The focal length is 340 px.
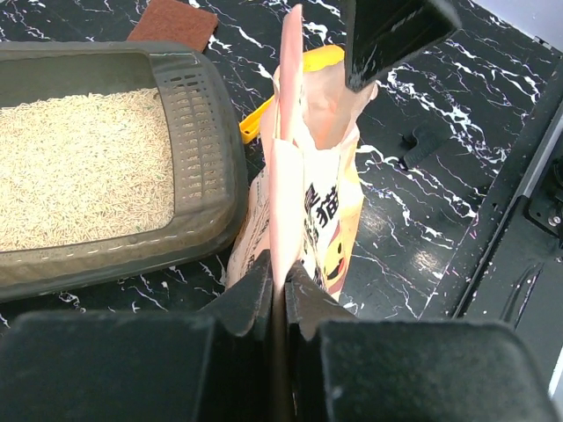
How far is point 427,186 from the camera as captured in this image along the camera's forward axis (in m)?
0.47

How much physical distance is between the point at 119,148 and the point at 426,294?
405 mm

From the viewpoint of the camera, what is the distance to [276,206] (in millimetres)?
128

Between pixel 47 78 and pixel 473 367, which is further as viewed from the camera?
pixel 47 78

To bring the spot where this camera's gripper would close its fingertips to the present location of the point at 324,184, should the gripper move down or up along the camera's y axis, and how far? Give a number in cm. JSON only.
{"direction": "up", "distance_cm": 3.9}

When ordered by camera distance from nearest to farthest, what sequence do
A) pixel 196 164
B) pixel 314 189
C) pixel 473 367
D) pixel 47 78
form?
1. pixel 473 367
2. pixel 314 189
3. pixel 196 164
4. pixel 47 78

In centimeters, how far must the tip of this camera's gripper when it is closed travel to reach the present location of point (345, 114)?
14.7

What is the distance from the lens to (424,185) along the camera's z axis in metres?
0.47

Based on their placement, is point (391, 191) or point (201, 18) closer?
point (391, 191)

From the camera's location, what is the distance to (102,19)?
0.49 m

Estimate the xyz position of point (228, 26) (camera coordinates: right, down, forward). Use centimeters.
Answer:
(-8.3, -28.5, 51.7)

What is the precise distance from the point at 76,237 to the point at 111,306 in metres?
0.08

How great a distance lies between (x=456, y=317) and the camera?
41.5 cm

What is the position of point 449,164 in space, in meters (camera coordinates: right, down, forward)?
(0.238, -0.070, 0.485)

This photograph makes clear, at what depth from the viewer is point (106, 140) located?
1.305 ft

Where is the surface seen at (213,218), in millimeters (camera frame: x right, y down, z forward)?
(-65, 4, 319)

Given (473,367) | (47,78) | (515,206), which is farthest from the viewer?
(515,206)

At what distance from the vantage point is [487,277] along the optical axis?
43.5 cm

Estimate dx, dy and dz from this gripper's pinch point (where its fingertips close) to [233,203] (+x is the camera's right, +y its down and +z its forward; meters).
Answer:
(-0.046, -0.030, 0.184)

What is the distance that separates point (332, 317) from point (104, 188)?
14.57 inches

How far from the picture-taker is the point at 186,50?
0.38m

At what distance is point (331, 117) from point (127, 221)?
0.26 metres

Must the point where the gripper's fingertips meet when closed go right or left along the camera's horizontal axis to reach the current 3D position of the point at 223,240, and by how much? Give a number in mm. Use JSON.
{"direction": "left", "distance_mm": 55}

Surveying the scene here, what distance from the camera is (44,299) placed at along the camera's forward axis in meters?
0.36

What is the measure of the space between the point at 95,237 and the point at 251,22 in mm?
389

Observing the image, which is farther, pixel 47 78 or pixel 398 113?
pixel 398 113

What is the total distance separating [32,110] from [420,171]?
50.2 cm
